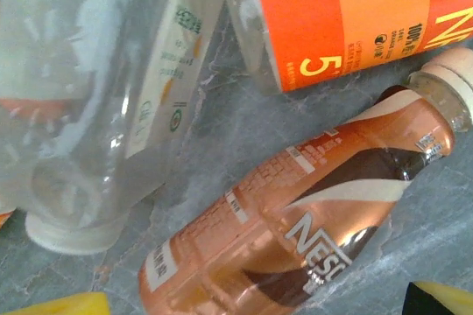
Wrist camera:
Prompt: Scanning the photo from top to bottom, which of the brown-labelled bottle located at <281, 250> or the orange-labelled bottle located at <369, 14> would you reach last?
A. the brown-labelled bottle B. the orange-labelled bottle
Response: A

Prompt: If every pixel's x is replaced by image width minus x, does the brown-labelled bottle located at <281, 250> then sit to the right or left of the orange-labelled bottle located at <369, 14>?
A. left B. right
Response: B

Prompt: If objects in the photo were listed from top to bottom, which of the orange-labelled bottle located at <369, 14> or the brown-labelled bottle located at <281, 250> would come earlier?
A. the brown-labelled bottle B. the orange-labelled bottle
Response: B

Prompt: Which side of the photo is the orange-labelled bottle located at <369, 14> not on, right or left?
A. right B. left
Response: B

